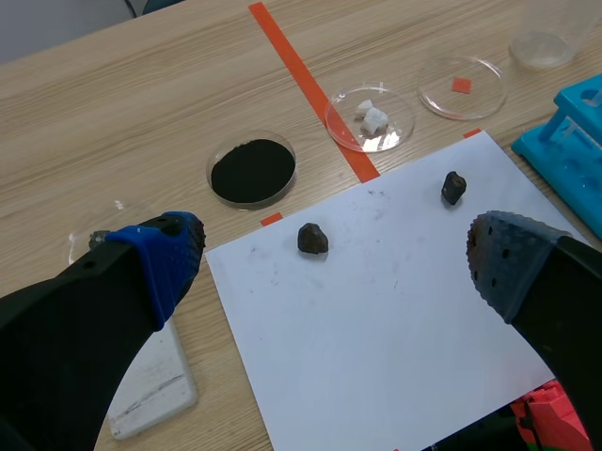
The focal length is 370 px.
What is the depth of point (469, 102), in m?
0.391
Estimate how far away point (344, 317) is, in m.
0.299
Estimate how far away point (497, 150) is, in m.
0.360
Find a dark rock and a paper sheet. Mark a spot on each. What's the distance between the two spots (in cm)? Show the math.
Dark rock: at (312, 241), depth ≈ 31.4 cm
Paper sheet: at (372, 347), depth ≈ 28.6 cm
Offset across the image ≈ 9.3 cm
Depth offset = 31.4 − 28.6 = 2.8 cm
Total distance = √(offset across the image² + depth offset²) = √(9.3² + 2.8²) = 9.7 cm
